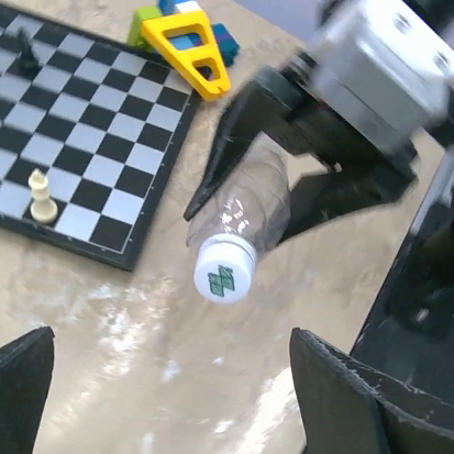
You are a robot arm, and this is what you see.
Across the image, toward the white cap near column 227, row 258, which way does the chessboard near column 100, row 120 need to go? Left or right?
right

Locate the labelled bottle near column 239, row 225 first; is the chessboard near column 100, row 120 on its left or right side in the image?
left

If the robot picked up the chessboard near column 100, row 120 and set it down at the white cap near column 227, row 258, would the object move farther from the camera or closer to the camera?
closer

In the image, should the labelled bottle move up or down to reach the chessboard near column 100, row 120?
up

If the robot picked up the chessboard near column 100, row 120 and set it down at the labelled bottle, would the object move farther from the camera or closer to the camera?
closer

